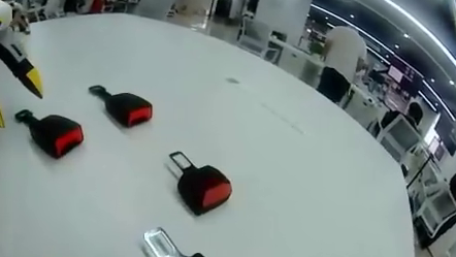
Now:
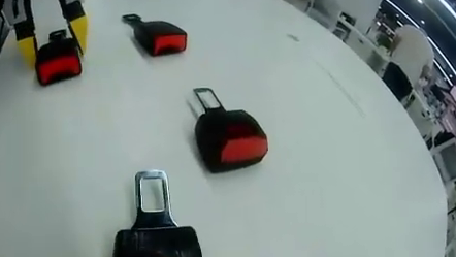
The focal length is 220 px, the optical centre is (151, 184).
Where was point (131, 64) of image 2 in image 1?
[110, 136]
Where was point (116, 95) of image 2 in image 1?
[107, 168]
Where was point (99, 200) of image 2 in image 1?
[123, 255]
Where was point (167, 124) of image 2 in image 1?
[155, 187]
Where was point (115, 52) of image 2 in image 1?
[92, 125]
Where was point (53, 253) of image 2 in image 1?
out of view
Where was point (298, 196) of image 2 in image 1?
[263, 218]
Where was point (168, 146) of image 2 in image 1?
[161, 204]
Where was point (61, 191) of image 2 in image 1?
[89, 254]
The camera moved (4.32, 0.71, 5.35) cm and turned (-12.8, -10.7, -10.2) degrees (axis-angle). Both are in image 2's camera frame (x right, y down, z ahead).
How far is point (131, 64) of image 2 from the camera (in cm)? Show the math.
Same point in image 1: (110, 136)
Lens distortion: too large to triangulate
Depth by eye ≈ 25.4 cm
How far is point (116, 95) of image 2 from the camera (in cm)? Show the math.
Same point in image 1: (107, 168)
Lens distortion: too large to triangulate
Depth by eye ≈ 22.0 cm
